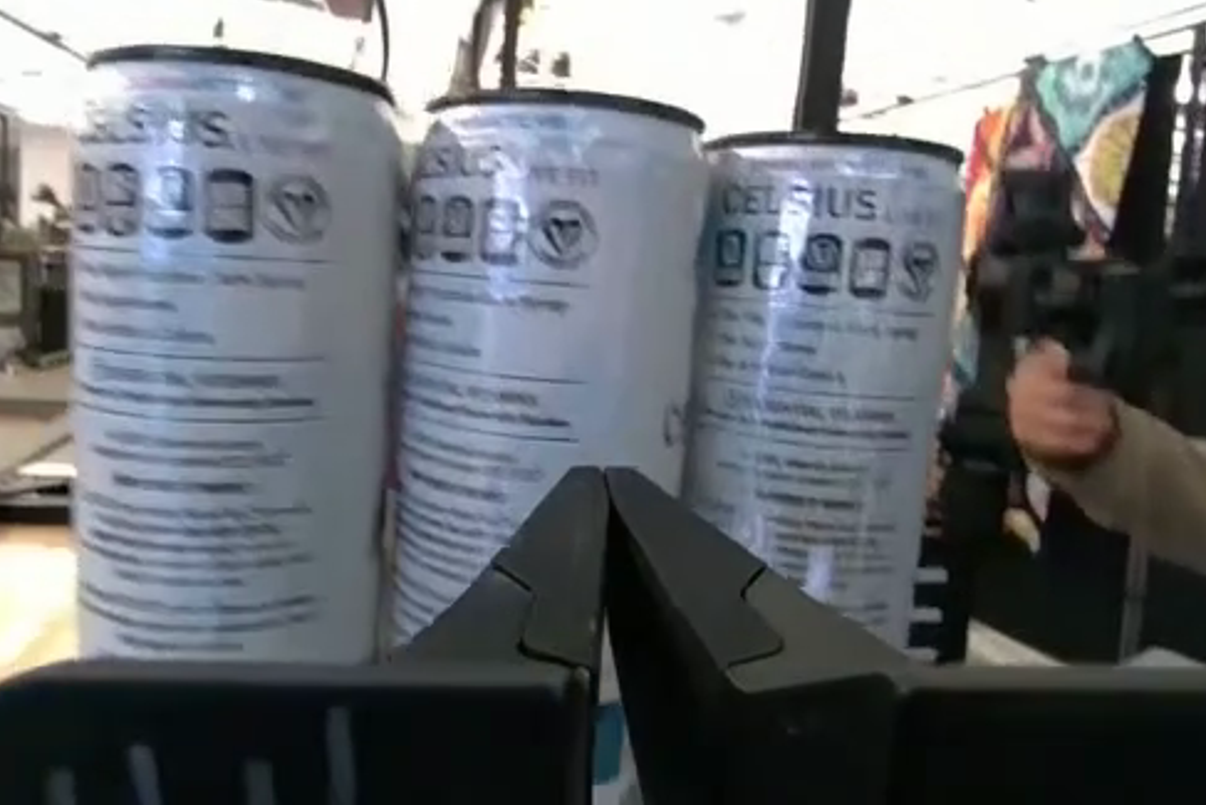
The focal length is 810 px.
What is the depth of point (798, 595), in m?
0.069
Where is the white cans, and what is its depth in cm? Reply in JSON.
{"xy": [531, 360], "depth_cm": 14.2}
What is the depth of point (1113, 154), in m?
2.158
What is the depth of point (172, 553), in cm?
13.7
